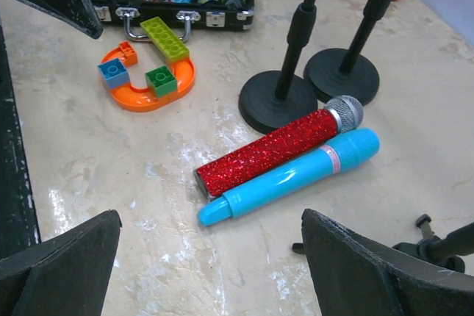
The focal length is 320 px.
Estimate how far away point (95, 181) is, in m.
0.392
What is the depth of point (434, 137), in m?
0.433
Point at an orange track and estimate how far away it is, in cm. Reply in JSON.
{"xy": [134, 98], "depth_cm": 43.8}
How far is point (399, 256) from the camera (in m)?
0.091
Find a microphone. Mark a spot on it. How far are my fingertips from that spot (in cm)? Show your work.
Where the fingertips would meet: at (208, 235), depth ≈ 14.8 cm
Microphone: at (352, 148), depth ≈ 37.4 cm
Ahead = object depth - fingertip depth = 37.4 - 14.8 = 22.6 cm
Right of the fingertips ≈ 16.6 cm
Down from the fingertips ≈ -6.2 cm
Straight-line distance = √(ahead² + right² + down²) = √(22.6² + 16.6² + (-6.2)²) = 28.7 cm
